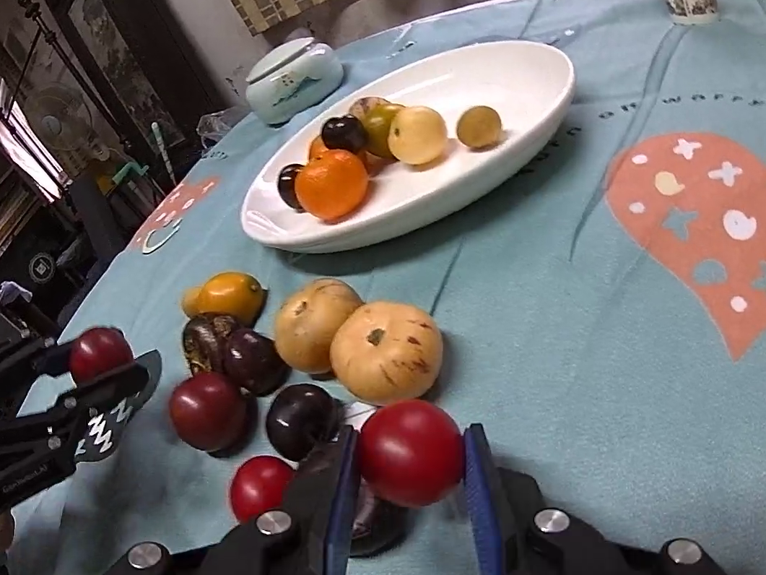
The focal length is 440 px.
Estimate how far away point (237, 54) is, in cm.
131.8
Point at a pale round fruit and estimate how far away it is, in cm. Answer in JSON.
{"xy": [418, 136], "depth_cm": 25.5}
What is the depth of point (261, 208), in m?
0.311
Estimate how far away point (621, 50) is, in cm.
29.4
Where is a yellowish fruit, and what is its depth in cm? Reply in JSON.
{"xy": [233, 292], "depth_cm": 24.5}
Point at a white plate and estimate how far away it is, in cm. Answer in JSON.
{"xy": [526, 80], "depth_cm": 28.2}
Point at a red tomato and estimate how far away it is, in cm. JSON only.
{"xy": [410, 446], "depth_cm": 10.5}
